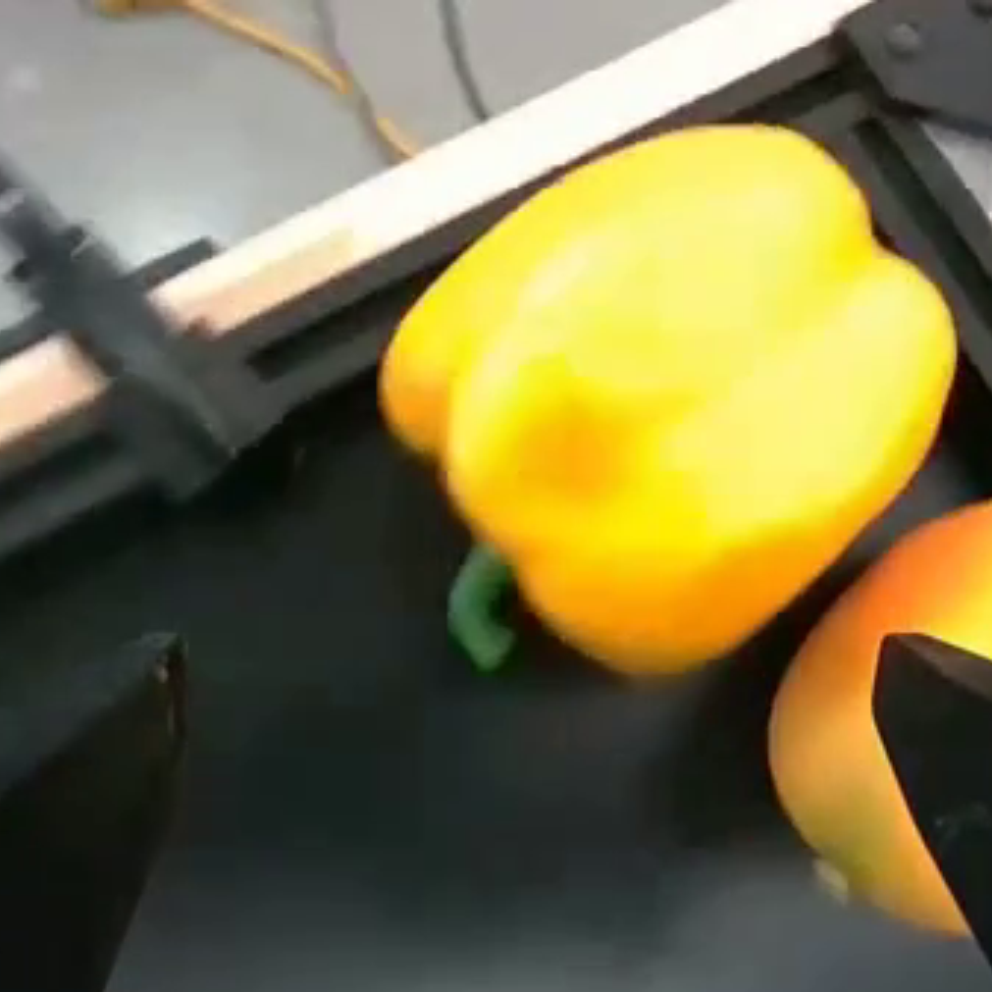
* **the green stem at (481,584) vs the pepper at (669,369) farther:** The green stem
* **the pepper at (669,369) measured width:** 84 mm
